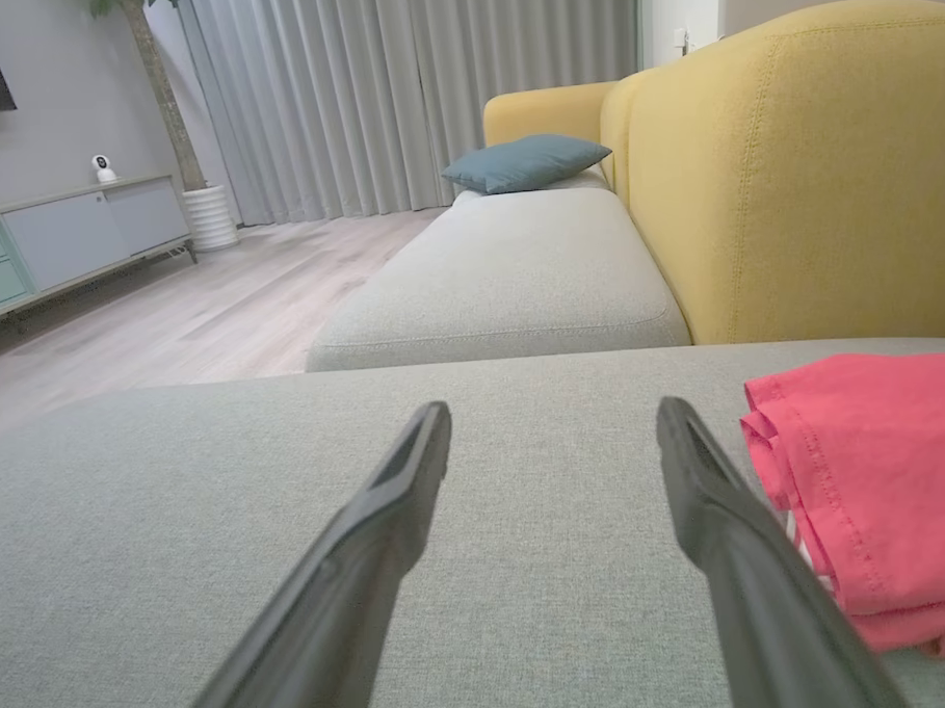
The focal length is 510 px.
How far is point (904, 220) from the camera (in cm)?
54.5
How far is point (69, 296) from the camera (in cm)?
251.8
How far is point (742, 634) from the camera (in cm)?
6.8
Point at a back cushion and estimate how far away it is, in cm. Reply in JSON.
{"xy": [820, 134], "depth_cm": 51.6}
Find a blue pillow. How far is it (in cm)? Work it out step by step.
Pixel: (520, 165)
Endpoints: (458, 183), (597, 144)
Size in the image = sqrt((597 - 458)^2 + (183 - 144)^2) = 144 px
True size: about 51.1 cm
Distance = focal length * true size / size in the image = 510 * 51.1 / 144 = 181.0 cm
